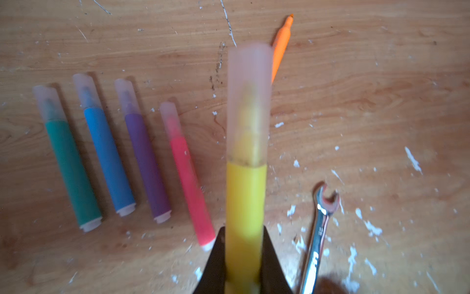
- To get to the purple pen at (159,202), what vertical direction in the photo does the orange pen at (283,36) need to move in?
a: up
b: down
- b: down
- For reaching the purple pen at (159,202), does the blue pen at (101,136) go up or down in the picture?
a: up
b: down
- b: down
- To put the orange pen at (283,36) at the pink pen at (186,172), which way in the frame must it move? Choose up or down.
a: up
b: down
- b: down
- Compared with the pink pen at (186,172), which side is the blue pen at (101,136) on in the image, left or right?
a: left
b: right
- a: left
- Would a person carrying the purple pen at (159,202) over to the orange pen at (283,36) have to move it toward the right or the left side of the photo?
a: right
b: left
- a: right
